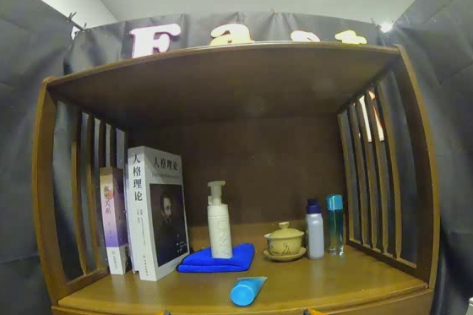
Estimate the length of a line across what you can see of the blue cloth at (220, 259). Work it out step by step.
Physical span: about 14.5 cm
Endpoints: (179, 265), (253, 256)
Apparent span = sqrt((253 - 179)^2 + (265 - 256)^2) = 75 px
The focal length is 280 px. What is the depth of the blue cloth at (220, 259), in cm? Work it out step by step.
Depth = focal length * physical span / apparent span = 280 * 14.5 / 75 = 54.1 cm
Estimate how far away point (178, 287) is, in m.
0.42
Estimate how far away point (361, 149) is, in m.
0.51
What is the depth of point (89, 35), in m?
1.09
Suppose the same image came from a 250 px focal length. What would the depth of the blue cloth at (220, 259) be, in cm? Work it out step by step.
Depth = focal length * physical span / apparent span = 250 * 14.5 / 75 = 48.3 cm
